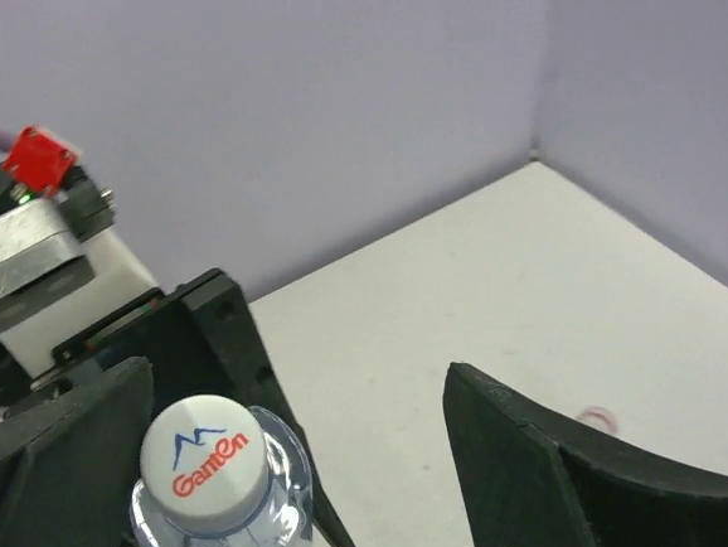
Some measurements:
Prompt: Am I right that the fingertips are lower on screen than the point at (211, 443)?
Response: No.

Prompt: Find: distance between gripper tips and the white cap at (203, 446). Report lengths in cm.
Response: Roughly 3.2 cm.

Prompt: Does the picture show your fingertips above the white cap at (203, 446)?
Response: Yes.

